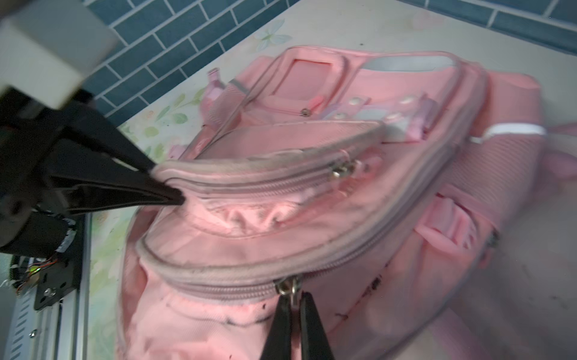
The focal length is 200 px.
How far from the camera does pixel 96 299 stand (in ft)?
0.965

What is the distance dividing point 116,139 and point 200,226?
8.0cm

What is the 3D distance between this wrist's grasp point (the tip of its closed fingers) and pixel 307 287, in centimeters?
1.1

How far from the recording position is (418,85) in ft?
0.715

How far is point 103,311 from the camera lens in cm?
28.1

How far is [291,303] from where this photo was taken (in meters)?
0.084

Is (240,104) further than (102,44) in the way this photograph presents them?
Yes

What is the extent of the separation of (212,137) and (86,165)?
17.5 centimetres

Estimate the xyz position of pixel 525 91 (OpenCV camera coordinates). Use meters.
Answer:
(0.207, -0.082, 0.181)

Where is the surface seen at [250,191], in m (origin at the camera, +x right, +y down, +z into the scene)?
(-0.024, 0.002, 0.112)

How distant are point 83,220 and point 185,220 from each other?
37.6 centimetres

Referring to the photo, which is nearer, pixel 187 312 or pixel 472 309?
pixel 187 312

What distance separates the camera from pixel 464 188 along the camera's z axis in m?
0.152

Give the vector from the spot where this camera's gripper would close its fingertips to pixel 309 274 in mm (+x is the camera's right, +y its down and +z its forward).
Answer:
(8, -13, 1)

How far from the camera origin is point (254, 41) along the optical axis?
498mm

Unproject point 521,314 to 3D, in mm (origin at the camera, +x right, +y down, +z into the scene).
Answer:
(190, 98, 168)

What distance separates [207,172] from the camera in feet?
0.379

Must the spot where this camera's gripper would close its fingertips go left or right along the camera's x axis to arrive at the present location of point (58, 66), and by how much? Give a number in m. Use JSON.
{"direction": "left", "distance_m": 0.083}

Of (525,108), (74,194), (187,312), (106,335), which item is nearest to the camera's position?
(187,312)

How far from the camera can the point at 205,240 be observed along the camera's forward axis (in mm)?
131

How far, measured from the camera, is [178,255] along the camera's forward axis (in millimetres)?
129

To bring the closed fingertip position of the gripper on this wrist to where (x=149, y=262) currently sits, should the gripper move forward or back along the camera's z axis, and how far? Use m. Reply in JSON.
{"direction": "forward", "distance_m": 0.040}

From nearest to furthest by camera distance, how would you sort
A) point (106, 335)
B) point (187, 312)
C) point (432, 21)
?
point (187, 312)
point (106, 335)
point (432, 21)

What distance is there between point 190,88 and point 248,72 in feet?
0.694

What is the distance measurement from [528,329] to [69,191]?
35.6 centimetres

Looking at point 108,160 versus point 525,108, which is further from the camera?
point 525,108

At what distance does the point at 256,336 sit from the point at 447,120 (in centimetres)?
20.8
